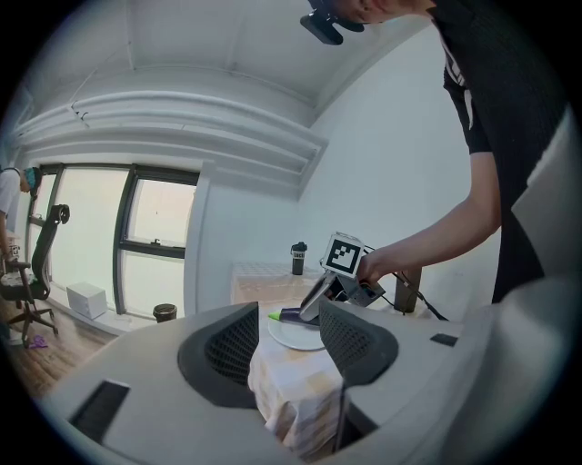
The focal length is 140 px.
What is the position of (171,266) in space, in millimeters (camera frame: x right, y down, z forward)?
(-1360, 394, 1244)

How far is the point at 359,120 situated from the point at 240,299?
1.356 metres

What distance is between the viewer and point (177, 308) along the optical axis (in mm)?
1211

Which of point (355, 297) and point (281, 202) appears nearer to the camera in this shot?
point (355, 297)

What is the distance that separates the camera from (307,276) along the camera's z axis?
2.806 ft

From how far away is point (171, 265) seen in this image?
48.98 inches

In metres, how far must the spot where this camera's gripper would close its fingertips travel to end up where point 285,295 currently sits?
0.443

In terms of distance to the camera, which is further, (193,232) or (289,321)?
(193,232)

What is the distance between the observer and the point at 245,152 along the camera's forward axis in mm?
1322

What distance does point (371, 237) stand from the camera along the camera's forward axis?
0.698 m

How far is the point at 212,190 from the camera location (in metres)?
1.193

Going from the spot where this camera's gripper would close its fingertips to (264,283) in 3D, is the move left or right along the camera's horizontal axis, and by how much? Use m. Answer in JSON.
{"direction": "left", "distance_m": 0.139}

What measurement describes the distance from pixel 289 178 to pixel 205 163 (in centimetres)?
91.9

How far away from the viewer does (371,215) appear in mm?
711

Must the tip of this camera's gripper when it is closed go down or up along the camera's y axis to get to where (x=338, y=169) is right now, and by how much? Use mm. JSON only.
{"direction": "up", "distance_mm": 549}

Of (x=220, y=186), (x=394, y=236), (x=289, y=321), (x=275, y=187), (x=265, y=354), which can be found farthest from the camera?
(x=275, y=187)

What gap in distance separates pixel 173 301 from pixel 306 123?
9.279ft

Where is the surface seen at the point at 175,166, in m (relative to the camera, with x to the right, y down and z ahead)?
(-1.298, -0.741, 1.190)

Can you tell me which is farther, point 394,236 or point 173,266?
point 173,266

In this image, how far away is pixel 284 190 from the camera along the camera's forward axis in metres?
1.515

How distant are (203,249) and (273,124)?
1.258m

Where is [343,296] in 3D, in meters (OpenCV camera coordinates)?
(0.121, 0.150, 0.289)

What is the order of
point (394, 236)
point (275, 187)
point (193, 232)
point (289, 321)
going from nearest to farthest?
point (289, 321), point (394, 236), point (193, 232), point (275, 187)

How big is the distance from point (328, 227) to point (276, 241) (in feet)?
2.046

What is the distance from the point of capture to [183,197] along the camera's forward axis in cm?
132.6

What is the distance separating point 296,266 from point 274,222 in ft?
2.229

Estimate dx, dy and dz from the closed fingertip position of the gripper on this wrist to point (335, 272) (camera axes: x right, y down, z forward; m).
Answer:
(0.074, 0.021, 0.132)
